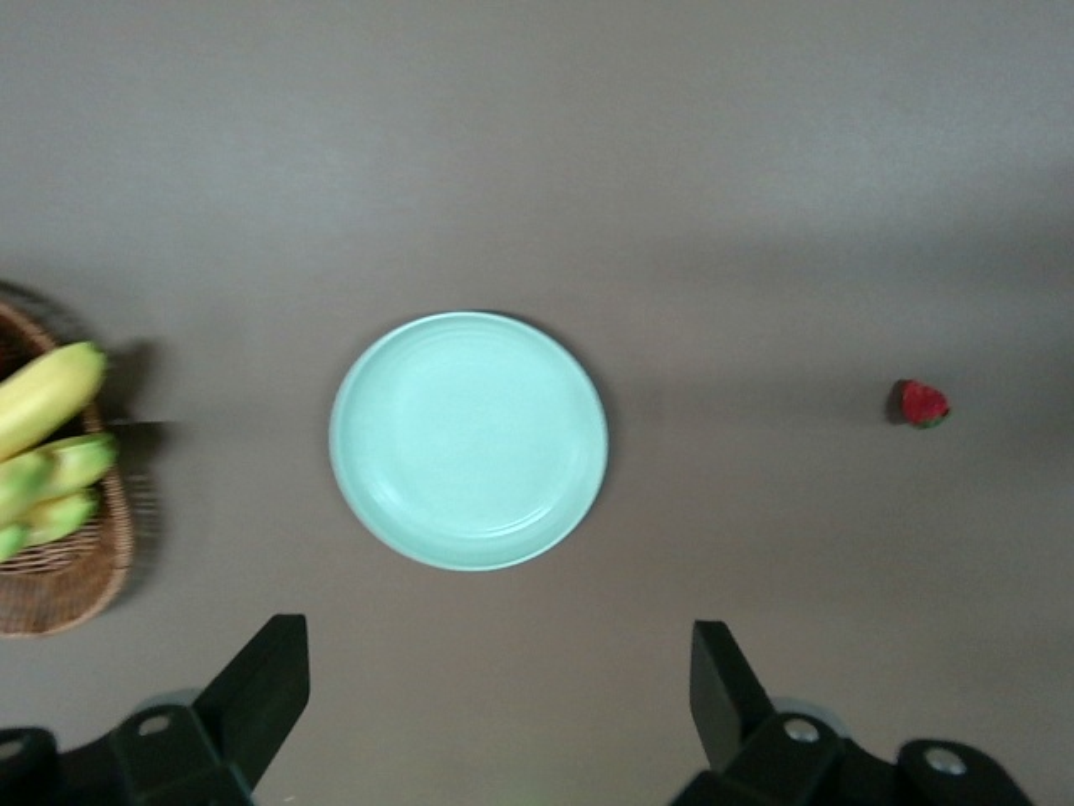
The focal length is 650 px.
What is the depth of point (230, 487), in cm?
50.7
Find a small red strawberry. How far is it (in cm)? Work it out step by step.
Position in the image: (923, 403)
Opposite edges: (925, 385), (925, 427)
Apparent size = 427 - 385 = 42 px
Real size ≈ 3.1 cm
Distance = focal length × real size / apparent size = 650 × 3.1 / 42 = 48.0 cm
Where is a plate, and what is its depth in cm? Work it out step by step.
Position in the image: (467, 435)
Opposite edges: (329, 441), (606, 441)
Apparent size = 606 - 329 = 277 px
Real size ≈ 20.1 cm
Distance = focal length × real size / apparent size = 650 × 20.1 / 277 = 47.2 cm
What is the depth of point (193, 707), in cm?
11.5
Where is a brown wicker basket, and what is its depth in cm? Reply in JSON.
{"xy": [57, 583], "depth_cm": 51.6}
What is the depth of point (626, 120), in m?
0.43
